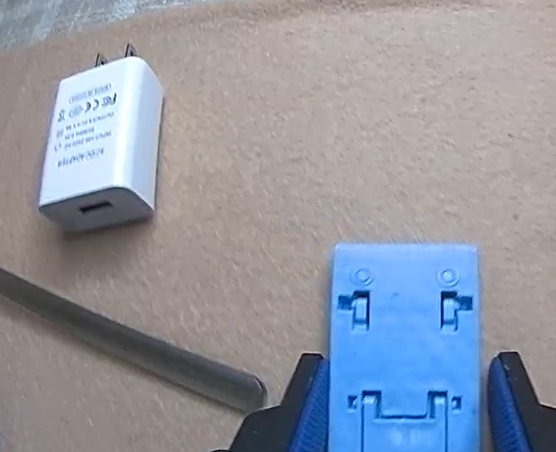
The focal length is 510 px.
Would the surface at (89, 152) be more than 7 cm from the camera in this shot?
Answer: yes
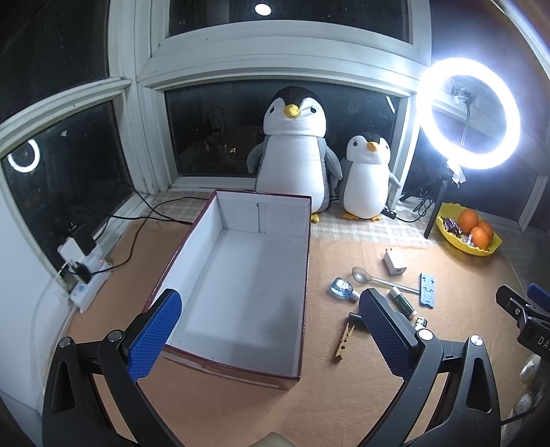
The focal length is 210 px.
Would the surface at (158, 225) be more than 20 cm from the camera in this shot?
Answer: yes
